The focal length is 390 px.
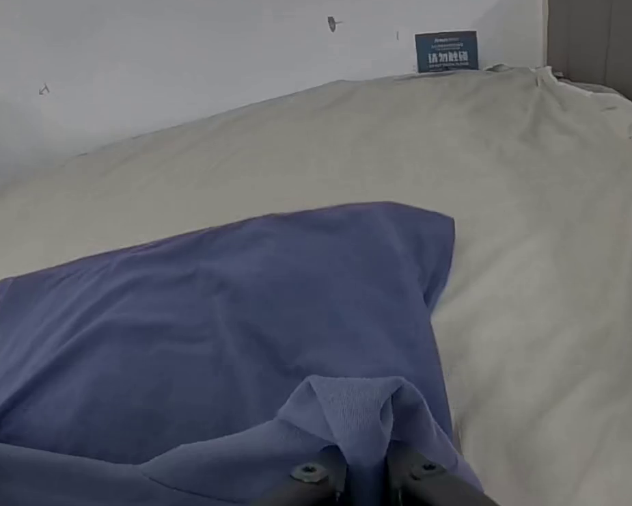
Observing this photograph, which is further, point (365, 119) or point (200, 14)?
point (200, 14)

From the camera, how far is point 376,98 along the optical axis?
80.2 centimetres

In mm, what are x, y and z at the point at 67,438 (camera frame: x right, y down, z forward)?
(-231, 160, 283)

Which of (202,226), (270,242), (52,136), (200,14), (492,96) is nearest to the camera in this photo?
(270,242)

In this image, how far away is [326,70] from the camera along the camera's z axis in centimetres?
102.7

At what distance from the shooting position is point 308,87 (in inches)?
41.67

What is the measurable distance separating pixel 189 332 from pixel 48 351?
7.73 inches

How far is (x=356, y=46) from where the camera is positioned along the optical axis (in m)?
0.98

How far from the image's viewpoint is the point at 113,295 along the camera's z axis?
1.369 feet

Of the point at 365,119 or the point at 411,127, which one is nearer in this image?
the point at 411,127

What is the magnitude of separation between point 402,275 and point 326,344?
0.270ft

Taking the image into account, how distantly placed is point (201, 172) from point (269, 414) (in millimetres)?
494

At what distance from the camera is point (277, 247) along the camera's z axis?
0.38 m

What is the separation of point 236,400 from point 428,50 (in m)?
1.03

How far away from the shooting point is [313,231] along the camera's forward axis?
0.38m

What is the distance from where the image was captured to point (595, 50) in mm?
593

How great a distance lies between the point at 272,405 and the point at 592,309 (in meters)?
0.27

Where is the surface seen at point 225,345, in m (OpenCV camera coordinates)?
(-0.079, 0.078, 0.323)

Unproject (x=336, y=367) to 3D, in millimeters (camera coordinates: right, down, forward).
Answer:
(14, 82, 272)

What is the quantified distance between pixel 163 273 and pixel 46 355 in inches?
6.78

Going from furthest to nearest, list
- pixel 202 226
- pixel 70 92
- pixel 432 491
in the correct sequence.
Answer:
pixel 70 92 > pixel 202 226 > pixel 432 491

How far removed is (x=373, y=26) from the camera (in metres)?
0.94

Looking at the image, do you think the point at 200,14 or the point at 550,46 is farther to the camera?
the point at 200,14
